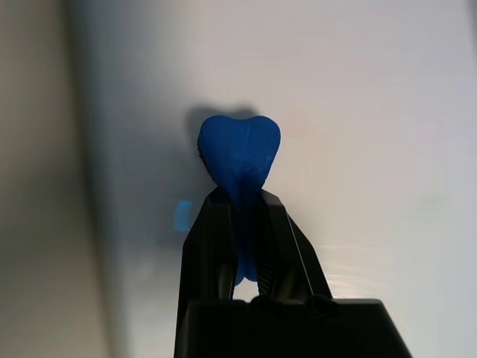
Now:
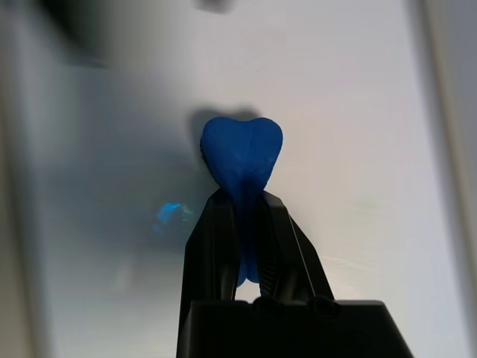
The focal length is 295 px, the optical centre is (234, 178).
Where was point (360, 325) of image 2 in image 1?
on the gripper
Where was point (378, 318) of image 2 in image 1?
on the gripper
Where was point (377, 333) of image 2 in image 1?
on the gripper
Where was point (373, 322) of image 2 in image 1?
on the gripper
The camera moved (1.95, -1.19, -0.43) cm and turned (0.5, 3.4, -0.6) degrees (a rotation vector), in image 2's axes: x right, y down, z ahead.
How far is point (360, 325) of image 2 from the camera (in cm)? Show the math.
Same point in image 1: it moves with the camera, so can't triangulate
Depth ≈ 6.4 cm
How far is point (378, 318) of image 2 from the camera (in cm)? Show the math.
Same point in image 1: it moves with the camera, so can't triangulate
Depth ≈ 6.7 cm
